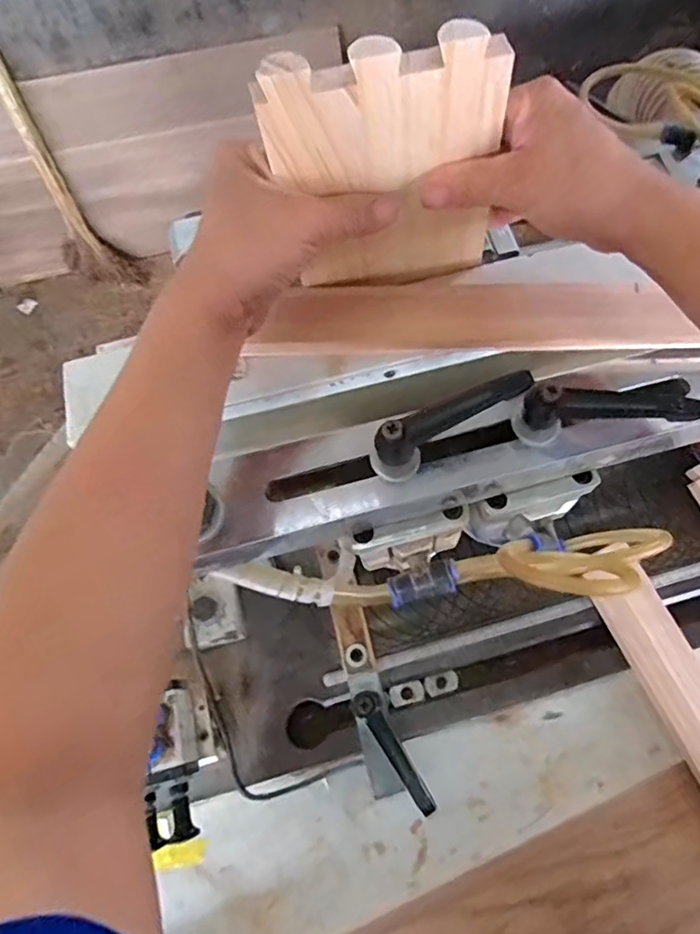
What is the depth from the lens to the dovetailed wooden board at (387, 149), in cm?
31.7
